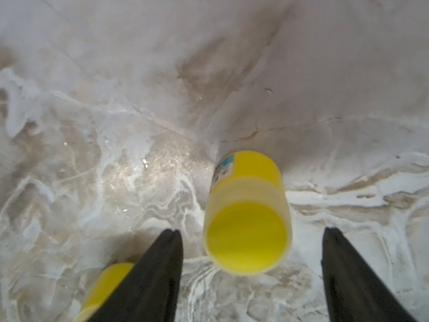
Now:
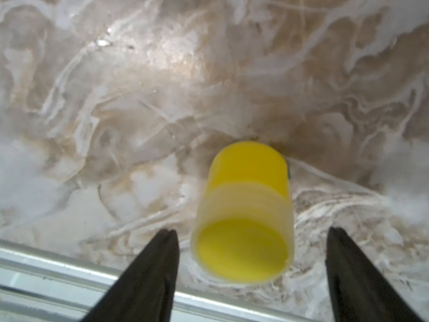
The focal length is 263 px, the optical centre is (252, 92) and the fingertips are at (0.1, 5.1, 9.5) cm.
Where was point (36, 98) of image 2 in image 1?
out of view
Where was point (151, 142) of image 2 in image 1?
[56, 298]
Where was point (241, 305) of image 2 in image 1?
out of view
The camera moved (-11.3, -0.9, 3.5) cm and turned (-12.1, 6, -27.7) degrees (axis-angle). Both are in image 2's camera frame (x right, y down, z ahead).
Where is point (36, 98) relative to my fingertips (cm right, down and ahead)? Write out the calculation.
Match in image 1: out of view, so can't triangulate
Estimated depth ≈ 10.4 cm
Right of the camera = (x − centre x) × depth / focal length = (36 − 252) × 10.4 / 263 = -8.5 cm
Down from the camera = (y − centre y) × depth / focal length = (98 − 92) × 10.4 / 263 = 0.2 cm
Offset = (right, down, depth) − fingertips = (-8.5, 0.2, 10.4) − (0.1, 5.1, 9.5) = (-8.6, -4.9, 0.9) cm
If I closed now, would that point be between the fingertips? no
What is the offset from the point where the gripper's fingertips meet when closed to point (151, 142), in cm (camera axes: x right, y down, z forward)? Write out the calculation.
Match in image 1: (56, 298)
Lens distortion: small
Corrected for the turn = (56, 298) rotated by (12.1, -6, 27.7) degrees = (-31, 122)
Disparity in x = -31 − 151 = -182 px
Pixels from centre = -31 − 252 = -283 px
Depth = (focal length × move right − pixels from centre × move ahead) / disparity = (263 × (-11.3) − (-283) × 3.5) / (-182) = (-2971.9 − (-990.5)) / (-182) = -1981.4 / (-182) = 10.9 cm
Right of the camera = (x − centre x) × depth / focal length = (151 − 252) × 10.9 / 263 = -4.2 cm
Down from the camera = (y − centre y) × depth / focal length = (142 − 92) × 10.9 / 263 = 2.1 cm
Offset = (right, down, depth) − fingertips = (-4.2, 2.1, 10.9) − (0.1, 5.1, 9.5) = (-4.3, -3.0, 1.4) cm
If I closed now, would that point be between the fingertips? no
